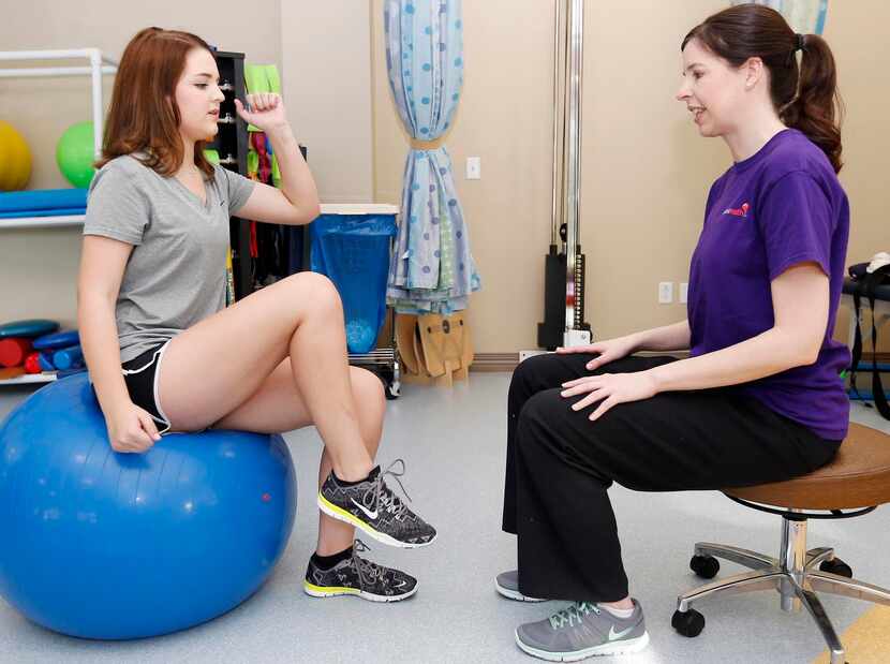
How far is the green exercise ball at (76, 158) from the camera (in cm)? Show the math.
Edge pixels: (73, 124), (81, 188)
Physical size ≈ 27.7 cm
Size in the image = √((81 - 73)² + (188 - 124)²) = 64 px
Focal length ≈ 850 px
Depth = focal length × physical size / size in the image = 850 × 27.7 / 64 = 367.9 cm
